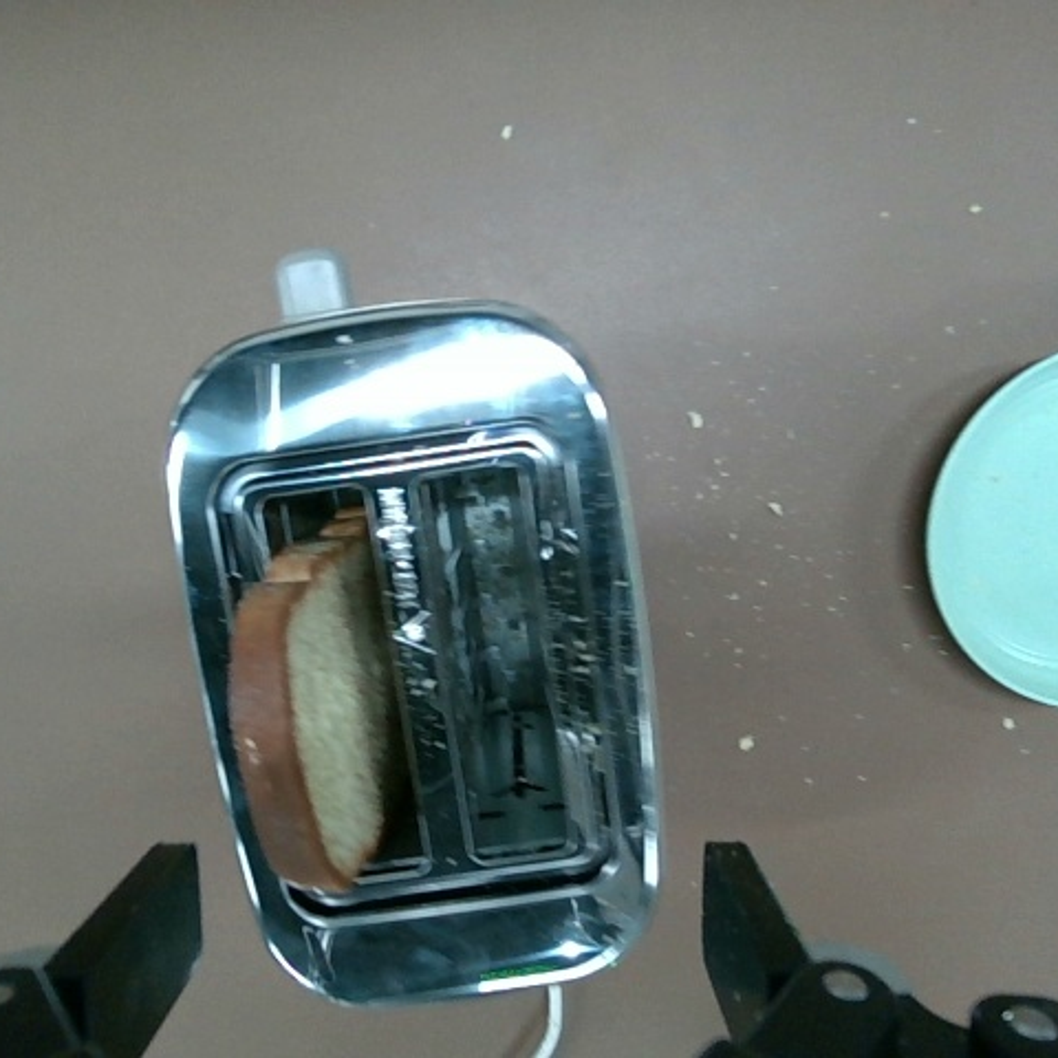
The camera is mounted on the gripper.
Operator: 90 mm of clearance, enough for the toaster? Yes or no?
Robot: No.
Operator: Give the true size of the toaster along its longest axis. In mm, please. Reply in plain English.
Robot: In real life, the toaster is about 243 mm long.
Operator: For the log: distance between the bread slice at x=311, y=666 and the toaster at x=444, y=417? In mm, please. Reply in plain English.
Robot: As the crow flies, the bread slice at x=311, y=666 to the toaster at x=444, y=417 is 88 mm.
Operator: What's the depth to the bread slice? In mm, please. Reply in plain English.
Robot: The distance between the lens and the bread slice is 259 mm.
